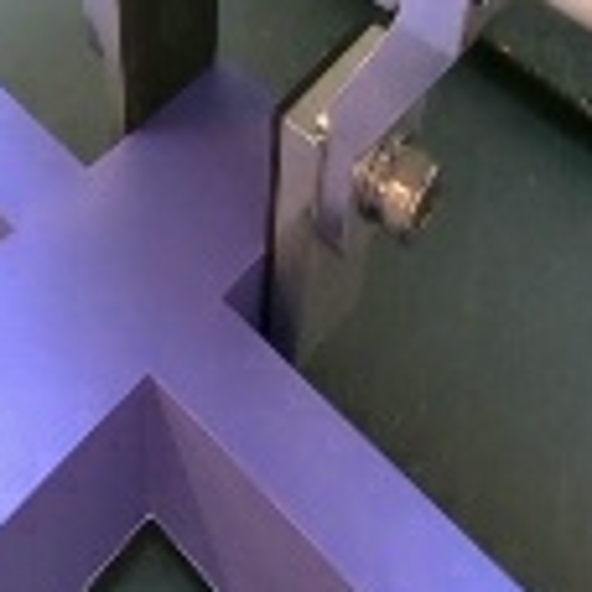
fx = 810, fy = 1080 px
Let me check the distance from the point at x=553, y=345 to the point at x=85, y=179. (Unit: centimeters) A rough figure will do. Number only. 10
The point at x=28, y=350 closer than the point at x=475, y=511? Yes.
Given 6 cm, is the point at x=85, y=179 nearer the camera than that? No.
